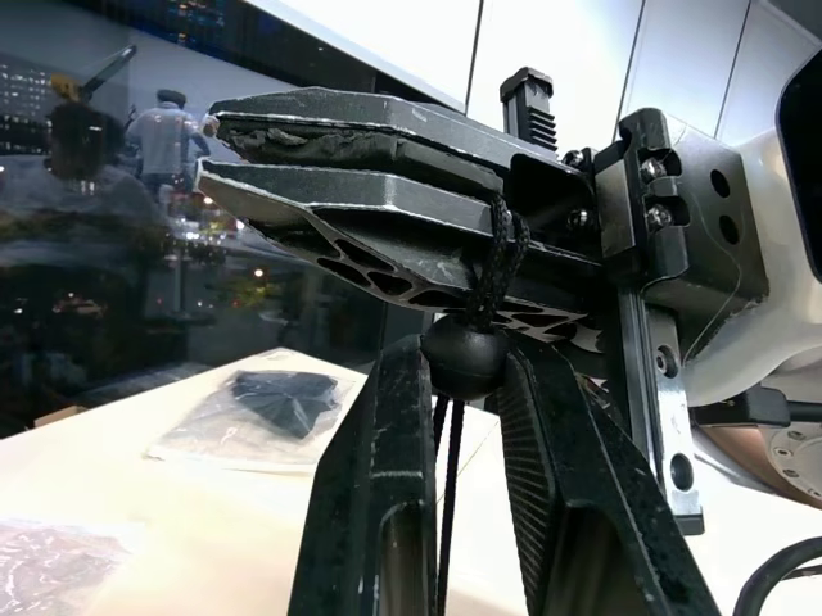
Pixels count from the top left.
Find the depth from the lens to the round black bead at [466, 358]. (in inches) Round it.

Maybe 3in.

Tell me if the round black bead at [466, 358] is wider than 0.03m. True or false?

False.

